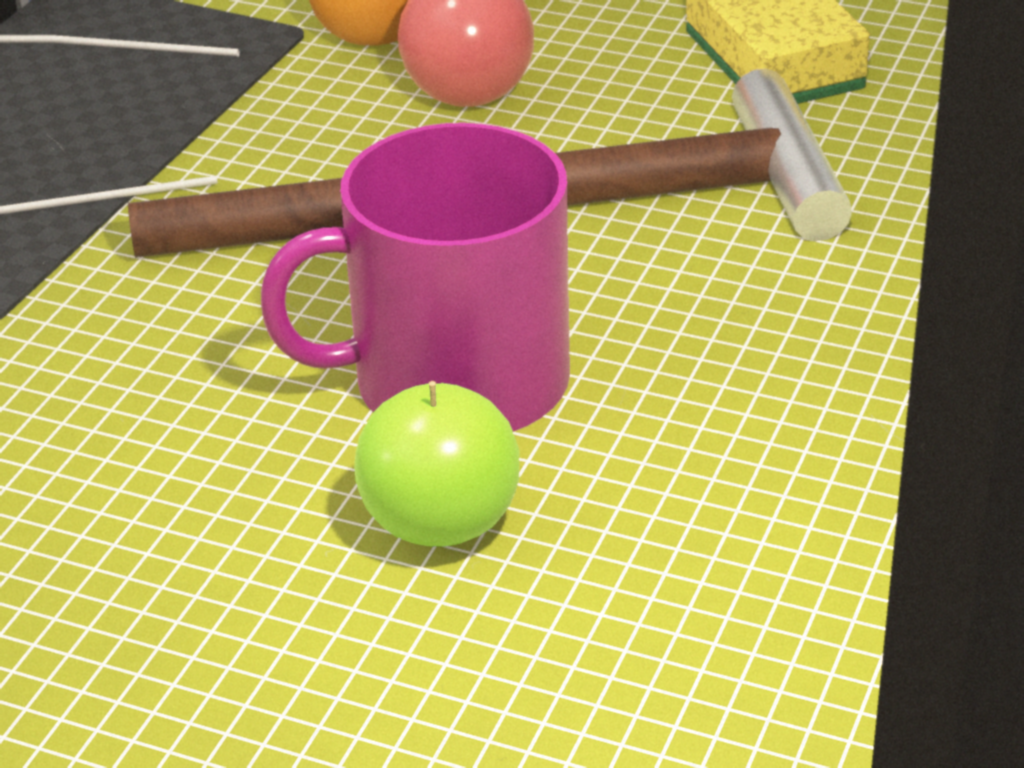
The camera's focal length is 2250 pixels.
1. the depth at the hammer at (590, 176)? Give it in millimetres.
1021 millimeters
2. which is nearer, the sponge at (784, 42) or the mug at (446, 290)
the mug
3. Next: the point at (334, 625) or the point at (788, 54), which is closer to the camera?
the point at (334, 625)
4. What distance is the point at (759, 28) from the camera at? Give it in millimetres.
1099 millimeters
5. The point at (114, 115) closer than 770 millimeters to the lens? Return a boolean.
false
6. Find the depth of the point at (454, 718). Give it in millimetres.
784 millimeters
7. How far is it from the hammer at (590, 176) over to the mug at (446, 290)? Give it in millimetres.
183 millimeters
8. Tell me how far it is between the point at (625, 181) and the sponge at (784, 42). Give it in millimetres.
126 millimeters
